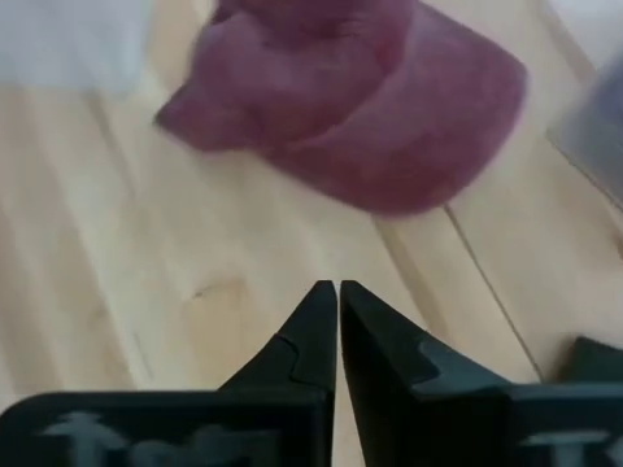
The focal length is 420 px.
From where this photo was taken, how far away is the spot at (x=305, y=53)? It's 0.243 metres away.
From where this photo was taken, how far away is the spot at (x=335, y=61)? It's 0.242 metres away.
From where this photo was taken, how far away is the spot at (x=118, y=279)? It's 0.271 metres away.
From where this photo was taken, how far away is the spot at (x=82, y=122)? It's 0.293 metres away.
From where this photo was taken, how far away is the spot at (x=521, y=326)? It's 0.251 metres away.
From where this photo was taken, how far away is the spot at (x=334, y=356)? It's 0.069 metres away.
